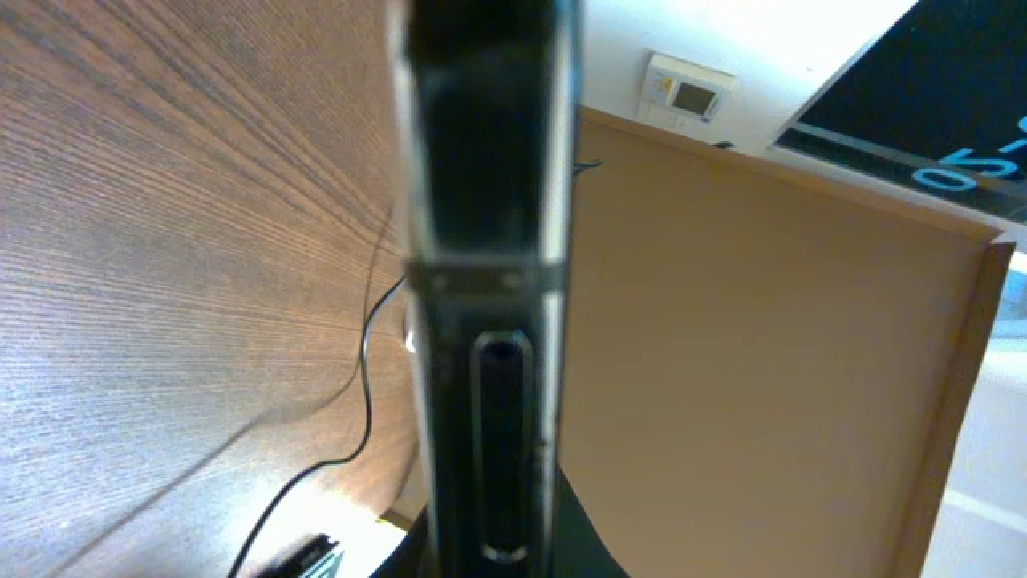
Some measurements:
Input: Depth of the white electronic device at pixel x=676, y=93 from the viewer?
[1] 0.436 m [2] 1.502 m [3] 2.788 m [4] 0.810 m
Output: [4] 0.810 m
